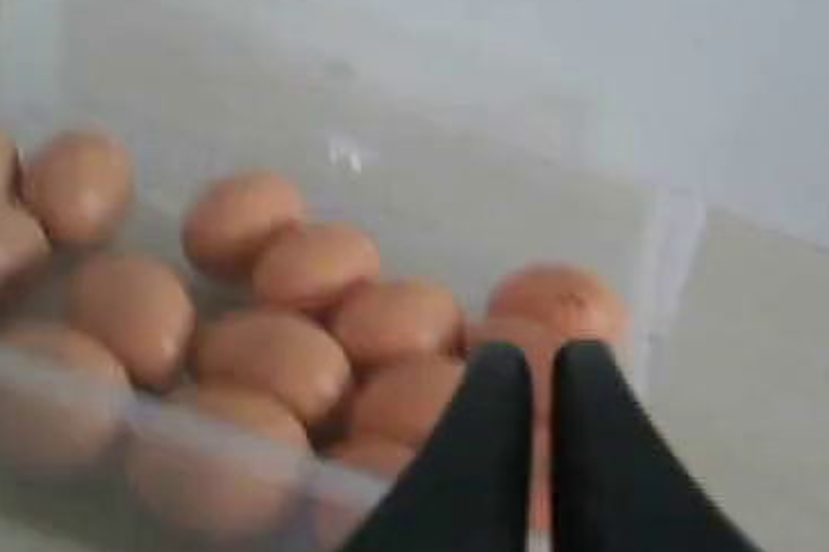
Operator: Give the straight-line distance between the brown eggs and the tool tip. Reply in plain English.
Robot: I estimate 13.0 inches.
